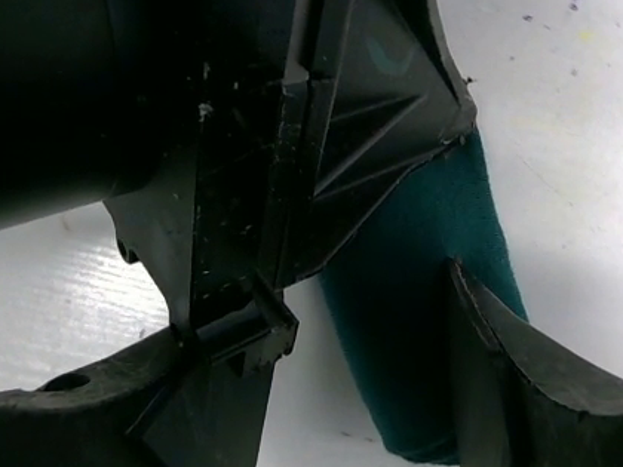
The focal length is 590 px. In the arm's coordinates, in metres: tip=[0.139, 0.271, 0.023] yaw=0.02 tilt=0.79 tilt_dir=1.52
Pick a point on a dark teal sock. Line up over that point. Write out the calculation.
Dark teal sock: pixel (439, 215)
Going straight down, the gripper lands at: (352, 256)
Gap right in the image ≈ 0.023 m
Gap up in the image ≈ 0.010 m
Image right, in the arm's axes = (cos(yaw), sin(yaw)) = (cos(0.02), sin(0.02)) = (1.000, 0.020)
Image up, in the arm's axes = (-sin(yaw), cos(yaw)) = (-0.020, 1.000)
Move = gap right · image right + gap up · image up = 0.023 · (1.000, 0.020) + 0.010 · (-0.020, 1.000) = (0.023, 0.010) m
New position = tip + move = (0.139, 0.271) + (0.023, 0.010) = (0.162, 0.281) m
Length of the move = √(0.023² + 0.010²) = 0.025 m
Lined up before the move (within 0.02 m)? 0.025 ≥ 0.02, so no
